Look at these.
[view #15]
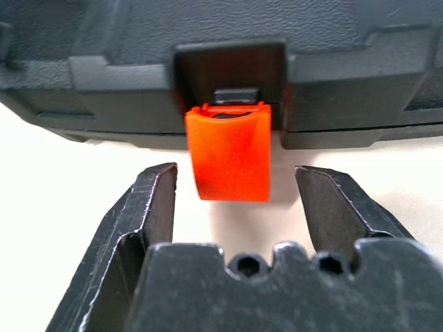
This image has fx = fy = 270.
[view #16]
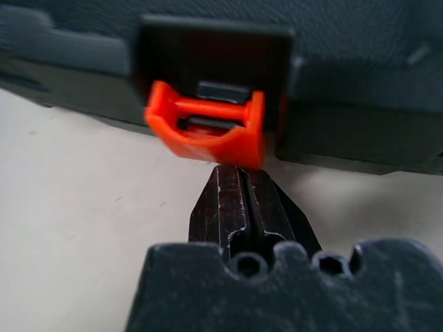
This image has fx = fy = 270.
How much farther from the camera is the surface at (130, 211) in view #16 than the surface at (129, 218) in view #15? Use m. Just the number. 0.043
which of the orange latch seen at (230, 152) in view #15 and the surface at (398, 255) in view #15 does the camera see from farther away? orange latch seen at (230, 152) in view #15
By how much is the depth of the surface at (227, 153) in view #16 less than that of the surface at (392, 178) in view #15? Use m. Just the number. 0.036
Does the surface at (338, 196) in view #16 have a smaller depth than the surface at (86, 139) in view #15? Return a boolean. True
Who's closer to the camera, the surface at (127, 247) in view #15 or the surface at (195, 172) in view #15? surface at (127, 247) in view #15
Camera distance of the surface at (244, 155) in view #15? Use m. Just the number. 0.092
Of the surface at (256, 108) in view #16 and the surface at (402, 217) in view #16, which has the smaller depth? surface at (256, 108) in view #16
